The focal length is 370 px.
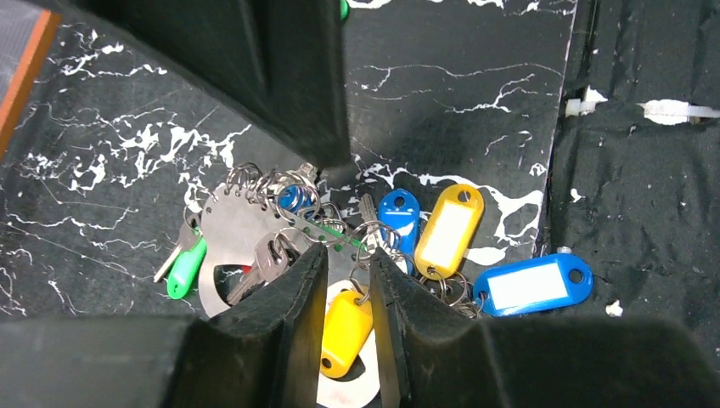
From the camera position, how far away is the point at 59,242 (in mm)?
289

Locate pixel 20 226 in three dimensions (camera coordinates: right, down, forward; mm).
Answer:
(-287, 16, 313)

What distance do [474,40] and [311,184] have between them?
0.12 meters

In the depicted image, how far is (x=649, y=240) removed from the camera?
151 millimetres

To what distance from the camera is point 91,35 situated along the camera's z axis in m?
0.34

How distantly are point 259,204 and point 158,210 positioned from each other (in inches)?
3.91

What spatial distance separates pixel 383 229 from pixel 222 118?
0.473 ft

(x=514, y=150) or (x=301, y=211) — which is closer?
(x=514, y=150)

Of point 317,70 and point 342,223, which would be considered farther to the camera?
point 342,223

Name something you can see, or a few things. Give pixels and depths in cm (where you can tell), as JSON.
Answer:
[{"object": "bare silver key", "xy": [262, 263], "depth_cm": 19.7}, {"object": "green-headed key", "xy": [185, 265], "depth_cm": 22.9}, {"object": "keyring", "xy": [226, 230]}]

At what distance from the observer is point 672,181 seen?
15.3 cm

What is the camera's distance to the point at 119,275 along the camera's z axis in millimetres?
255

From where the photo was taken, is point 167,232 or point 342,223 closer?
point 342,223

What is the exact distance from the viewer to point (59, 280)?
278mm

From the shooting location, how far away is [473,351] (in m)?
0.03

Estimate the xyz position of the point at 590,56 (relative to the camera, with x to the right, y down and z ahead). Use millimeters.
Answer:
(116, -73, 177)

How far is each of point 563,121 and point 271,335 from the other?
0.17 m

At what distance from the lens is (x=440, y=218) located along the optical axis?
177 millimetres
